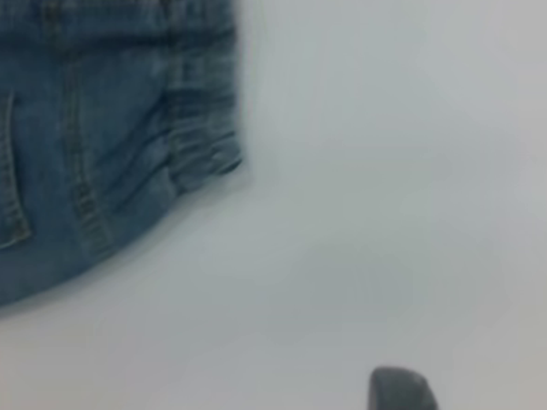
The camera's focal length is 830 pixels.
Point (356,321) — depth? 41.8 cm, roughly.
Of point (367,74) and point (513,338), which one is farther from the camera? Point (367,74), by depth.
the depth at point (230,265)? I'd estimate 43.9 cm.
